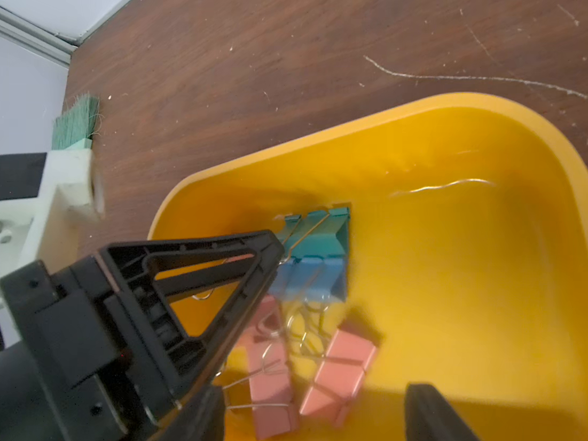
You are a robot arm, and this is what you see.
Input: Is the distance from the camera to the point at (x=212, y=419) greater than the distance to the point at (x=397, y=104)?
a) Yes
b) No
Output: b)
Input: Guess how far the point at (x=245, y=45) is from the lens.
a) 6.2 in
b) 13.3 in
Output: b)
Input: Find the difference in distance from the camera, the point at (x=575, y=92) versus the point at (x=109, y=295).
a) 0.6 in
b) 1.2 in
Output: b)
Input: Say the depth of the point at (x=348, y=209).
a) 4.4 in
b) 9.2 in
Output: b)
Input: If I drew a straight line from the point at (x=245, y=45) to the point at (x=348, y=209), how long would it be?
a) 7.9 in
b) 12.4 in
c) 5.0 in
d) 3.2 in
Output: a)
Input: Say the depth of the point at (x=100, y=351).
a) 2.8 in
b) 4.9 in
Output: b)
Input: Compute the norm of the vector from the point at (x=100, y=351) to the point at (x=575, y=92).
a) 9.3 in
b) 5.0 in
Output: a)
